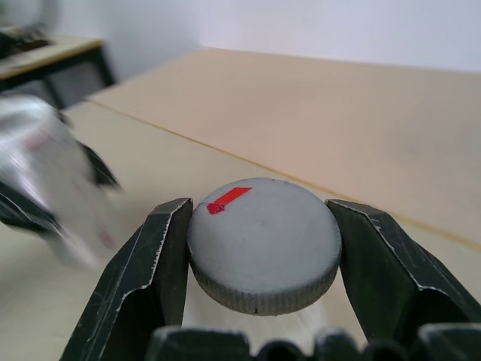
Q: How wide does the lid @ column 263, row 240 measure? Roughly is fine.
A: I'd estimate 4 centimetres.
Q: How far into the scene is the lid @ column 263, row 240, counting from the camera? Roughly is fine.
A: Around 8 centimetres.
